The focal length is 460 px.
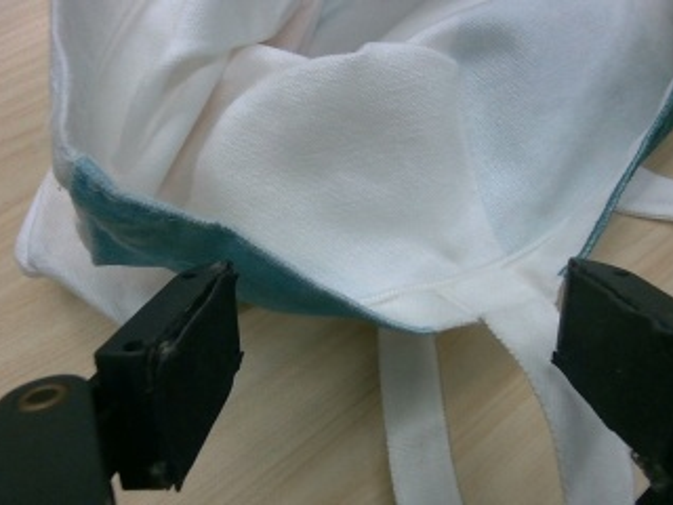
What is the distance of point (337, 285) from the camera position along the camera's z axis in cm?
15.2

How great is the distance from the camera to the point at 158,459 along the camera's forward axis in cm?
7.0

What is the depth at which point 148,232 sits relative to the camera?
0.315ft

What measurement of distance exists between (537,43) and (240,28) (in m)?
0.100

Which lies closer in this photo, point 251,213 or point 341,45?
point 251,213

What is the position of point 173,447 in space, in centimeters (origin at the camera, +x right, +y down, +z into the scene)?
(-2.5, 3.0, 7.2)

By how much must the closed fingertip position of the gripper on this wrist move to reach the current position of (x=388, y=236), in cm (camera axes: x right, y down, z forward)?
(0.1, -1.3, 4.4)

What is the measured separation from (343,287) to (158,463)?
9.0 centimetres

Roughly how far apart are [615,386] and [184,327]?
0.073 m

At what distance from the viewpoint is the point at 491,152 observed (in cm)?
16.0

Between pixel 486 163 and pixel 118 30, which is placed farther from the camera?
pixel 486 163

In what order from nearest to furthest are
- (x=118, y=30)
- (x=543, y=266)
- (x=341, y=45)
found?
(x=118, y=30) → (x=543, y=266) → (x=341, y=45)

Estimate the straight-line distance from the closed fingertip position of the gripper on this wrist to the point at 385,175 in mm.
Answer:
51

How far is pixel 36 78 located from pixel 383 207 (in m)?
0.182

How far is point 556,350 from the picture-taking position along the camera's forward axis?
93mm

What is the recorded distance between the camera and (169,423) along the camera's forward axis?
0.231 feet

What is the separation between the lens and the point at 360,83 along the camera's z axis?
0.460ft

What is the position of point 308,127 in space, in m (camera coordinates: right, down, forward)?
(-0.009, -0.039, 0.145)

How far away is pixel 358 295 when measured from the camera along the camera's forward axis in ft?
0.498

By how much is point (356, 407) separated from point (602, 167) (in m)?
0.131

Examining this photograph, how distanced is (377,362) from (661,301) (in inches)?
4.25

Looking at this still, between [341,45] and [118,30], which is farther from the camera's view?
[341,45]

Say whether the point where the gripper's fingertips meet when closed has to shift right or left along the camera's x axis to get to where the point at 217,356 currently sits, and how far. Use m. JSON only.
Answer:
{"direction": "left", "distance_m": 0.039}

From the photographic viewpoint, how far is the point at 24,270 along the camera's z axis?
0.166m

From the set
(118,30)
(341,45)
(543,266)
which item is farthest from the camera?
(341,45)

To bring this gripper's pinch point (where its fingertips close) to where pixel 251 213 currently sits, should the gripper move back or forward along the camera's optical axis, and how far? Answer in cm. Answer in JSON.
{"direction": "forward", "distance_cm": 3.7}

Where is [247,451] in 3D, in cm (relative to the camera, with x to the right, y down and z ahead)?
(-3.0, 6.7, 15.6)
